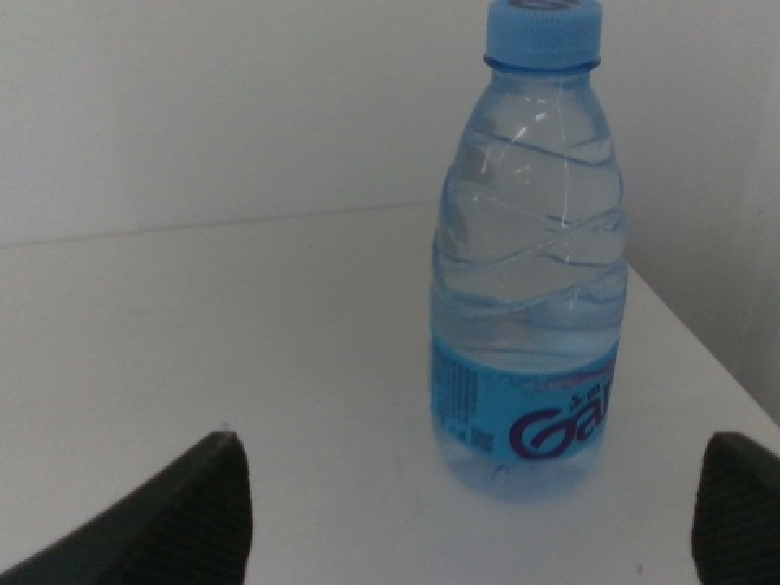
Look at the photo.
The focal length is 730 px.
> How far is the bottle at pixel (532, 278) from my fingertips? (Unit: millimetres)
~109 millimetres
